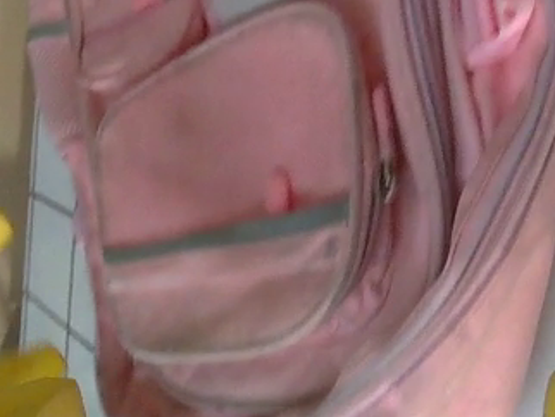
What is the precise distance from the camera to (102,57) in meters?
0.41

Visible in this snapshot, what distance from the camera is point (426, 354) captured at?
22.8 cm

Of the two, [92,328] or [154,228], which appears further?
[92,328]

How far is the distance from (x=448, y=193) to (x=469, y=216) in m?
0.03

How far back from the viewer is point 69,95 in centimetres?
45.2

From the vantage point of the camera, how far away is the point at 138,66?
1.258 ft

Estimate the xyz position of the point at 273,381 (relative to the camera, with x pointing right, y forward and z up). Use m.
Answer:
(-0.002, 0.301, -0.075)

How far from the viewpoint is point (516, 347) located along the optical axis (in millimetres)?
235

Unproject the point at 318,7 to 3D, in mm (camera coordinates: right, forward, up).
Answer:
(16, 265, 80)

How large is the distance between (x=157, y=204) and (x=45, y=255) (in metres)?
0.32

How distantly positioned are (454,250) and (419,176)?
0.04 metres

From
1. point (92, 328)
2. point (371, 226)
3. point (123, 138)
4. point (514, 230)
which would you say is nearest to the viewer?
point (514, 230)

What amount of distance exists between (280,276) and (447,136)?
89 millimetres

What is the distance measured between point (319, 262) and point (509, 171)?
84 millimetres

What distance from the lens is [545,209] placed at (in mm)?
216

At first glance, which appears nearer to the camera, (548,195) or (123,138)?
(548,195)

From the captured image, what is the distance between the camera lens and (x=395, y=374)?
233 mm

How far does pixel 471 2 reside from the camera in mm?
221

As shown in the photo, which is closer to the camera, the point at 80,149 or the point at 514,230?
the point at 514,230

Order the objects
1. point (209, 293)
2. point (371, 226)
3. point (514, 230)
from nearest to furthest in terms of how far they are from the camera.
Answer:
point (514, 230), point (371, 226), point (209, 293)

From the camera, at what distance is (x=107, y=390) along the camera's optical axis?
420 millimetres

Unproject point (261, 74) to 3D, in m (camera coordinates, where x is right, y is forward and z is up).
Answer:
(-0.007, 0.291, 0.058)

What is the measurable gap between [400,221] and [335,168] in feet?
0.11
